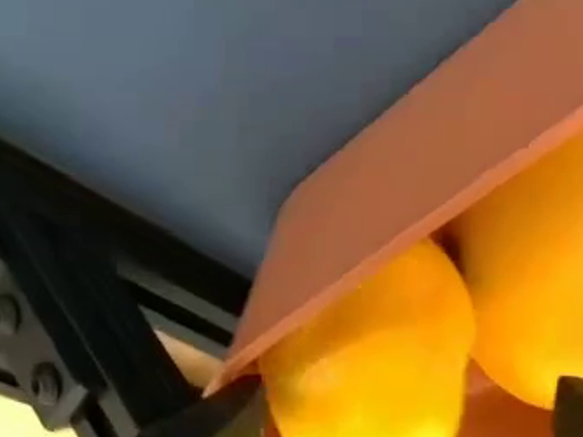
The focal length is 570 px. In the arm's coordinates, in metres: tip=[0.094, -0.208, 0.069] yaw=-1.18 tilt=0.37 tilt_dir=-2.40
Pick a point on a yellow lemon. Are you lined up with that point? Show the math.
Yellow lemon: pixel (363, 387)
Going straight down, the gripper lands at: (390, 400)
Error right in the picture: about -0.005 m
Error up in the picture: about 0.004 m
Picture right, in the arm's axes = (cos(yaw), sin(yaw)) = (cos(-1.18), sin(-1.18)) = (0.381, -0.925)
Picture up, in the arm's axes = (-sin(yaw), cos(yaw)) = (0.925, 0.381)
Move = error right * picture right + error up * picture up = -0.005 * (0.381, -0.925) + 0.004 * (0.925, 0.381) = (0.002, 0.006) m
Goal = tip + move = (0.094, -0.208) + (0.002, 0.006) = (0.096, -0.202) m
Distance to move = sqrt(0.002^2 + 0.006^2) = 0.006 m
Lined up (within 0.02 m)? 0.006 < 0.02, so yes
